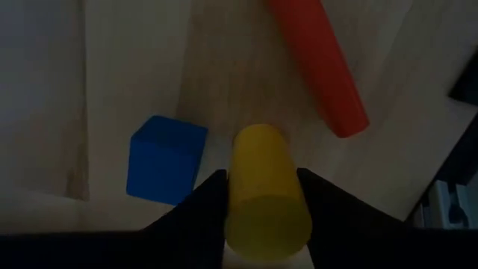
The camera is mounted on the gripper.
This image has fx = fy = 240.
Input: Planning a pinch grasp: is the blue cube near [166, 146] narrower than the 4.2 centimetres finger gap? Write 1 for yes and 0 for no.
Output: 1
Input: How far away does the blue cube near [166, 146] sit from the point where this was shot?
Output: 3.9 inches
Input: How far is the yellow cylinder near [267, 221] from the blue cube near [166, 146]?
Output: 2.0 inches
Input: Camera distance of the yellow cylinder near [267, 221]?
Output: 3.0 inches
